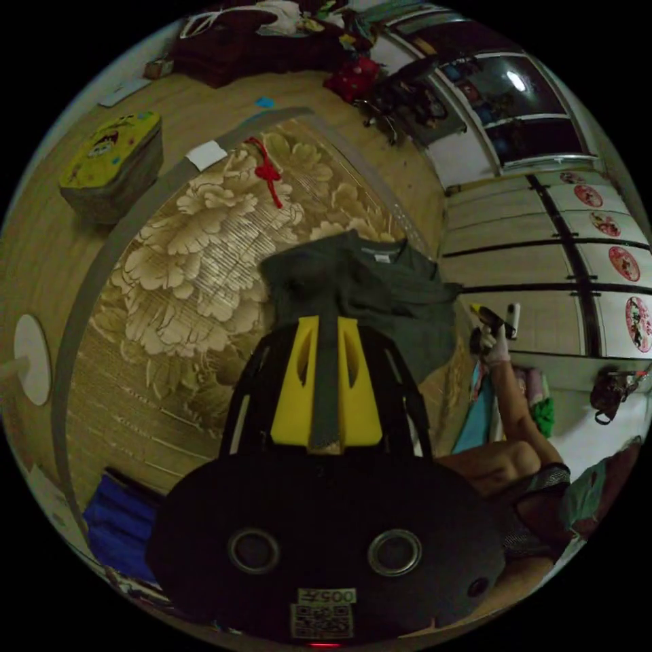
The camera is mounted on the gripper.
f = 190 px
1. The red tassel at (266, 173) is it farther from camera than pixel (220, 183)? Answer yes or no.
yes
